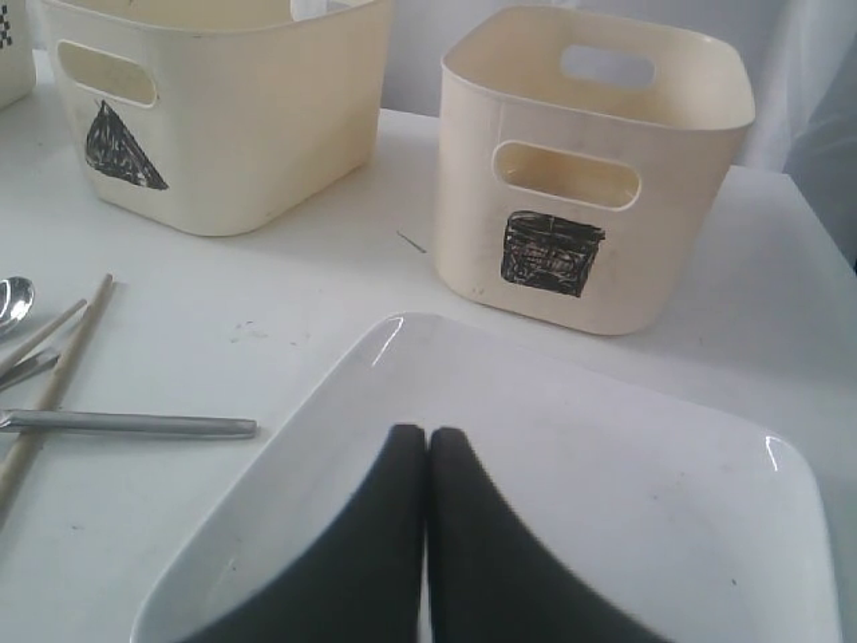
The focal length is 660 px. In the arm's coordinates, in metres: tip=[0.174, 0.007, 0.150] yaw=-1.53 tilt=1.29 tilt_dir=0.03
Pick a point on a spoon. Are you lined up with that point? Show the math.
Spoon: pixel (22, 302)
Spot straight below the gripper: below the picture
Offset right in the picture ≈ -0.221 m
Offset up in the picture ≈ 0.225 m
Picture right, in the arm's axes = (cos(yaw), sin(yaw)) = (cos(-1.53), sin(-1.53)) = (0.041, -0.999)
Picture up, in the arm's axes = (-sin(yaw), cos(yaw)) = (0.999, 0.041)
Move = offset right × picture right + offset up × picture up = -0.221 × (0.041, -0.999) + 0.225 × (0.999, 0.041) = (0.216, 0.230) m
Goal = tip + move = (0.174, 0.007) + (0.216, 0.230) = (0.390, 0.237) m
Length of the move = √(0.216² + 0.230²) = 0.316 m
Lined up (within 0.02 m)? 0.316 ≥ 0.02, so no
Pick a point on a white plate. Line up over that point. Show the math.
White plate: pixel (686, 512)
Spot straight below the gripper: below the picture
Offset right in the picture ≈ 0.136 m
Offset up in the picture ≈ 0.115 m
Picture right, in the arm's axes = (cos(yaw), sin(yaw)) = (cos(-1.53), sin(-1.53)) = (0.041, -0.999)
Picture up, in the arm's axes = (-sin(yaw), cos(yaw)) = (0.999, 0.041)
Move = offset right × picture right + offset up × picture up = 0.136 × (0.041, -0.999) + 0.115 × (0.999, 0.041) = (0.120, -0.131) m
Goal = tip + move = (0.174, 0.007) + (0.120, -0.131) = (0.294, -0.124) m
Length of the move = √(0.120² + (-0.131)²) = 0.178 m
Lined up before moving (within 0.02 m)? 0.178 ≥ 0.02, so no
